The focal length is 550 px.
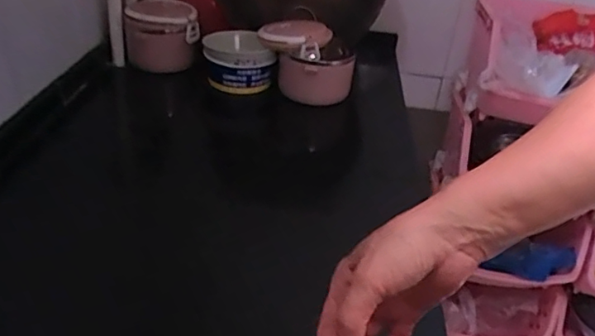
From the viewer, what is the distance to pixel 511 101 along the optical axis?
1.107 m

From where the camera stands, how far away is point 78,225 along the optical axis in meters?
0.987

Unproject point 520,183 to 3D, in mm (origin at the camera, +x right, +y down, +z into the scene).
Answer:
(148, 10, 366)

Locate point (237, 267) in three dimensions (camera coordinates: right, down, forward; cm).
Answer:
(-15.0, 25.0, 138.0)

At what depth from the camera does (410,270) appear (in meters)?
0.368

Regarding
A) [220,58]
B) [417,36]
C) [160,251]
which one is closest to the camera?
[220,58]

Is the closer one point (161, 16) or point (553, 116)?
point (553, 116)

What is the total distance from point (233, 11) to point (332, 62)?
0.885 feet

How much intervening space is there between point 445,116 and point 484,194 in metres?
1.109

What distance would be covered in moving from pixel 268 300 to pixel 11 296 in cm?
74.7

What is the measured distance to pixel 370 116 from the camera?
134.5cm

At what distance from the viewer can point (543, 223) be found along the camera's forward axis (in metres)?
0.373

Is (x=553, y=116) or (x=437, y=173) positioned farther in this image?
(x=437, y=173)

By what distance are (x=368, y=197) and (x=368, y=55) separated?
39.6cm

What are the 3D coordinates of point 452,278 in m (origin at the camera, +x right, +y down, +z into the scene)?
(0.108, 0.077, 0.384)

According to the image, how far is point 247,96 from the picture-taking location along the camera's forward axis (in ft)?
3.462

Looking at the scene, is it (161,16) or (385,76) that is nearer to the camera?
(161,16)

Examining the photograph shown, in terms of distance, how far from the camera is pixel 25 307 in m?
0.878

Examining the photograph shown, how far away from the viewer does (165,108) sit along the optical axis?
1.066m

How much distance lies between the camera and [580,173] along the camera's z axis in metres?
0.356

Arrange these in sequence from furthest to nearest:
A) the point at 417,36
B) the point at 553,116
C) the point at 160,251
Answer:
the point at 417,36 > the point at 160,251 > the point at 553,116

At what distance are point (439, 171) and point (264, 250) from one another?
509 mm

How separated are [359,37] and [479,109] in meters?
0.304
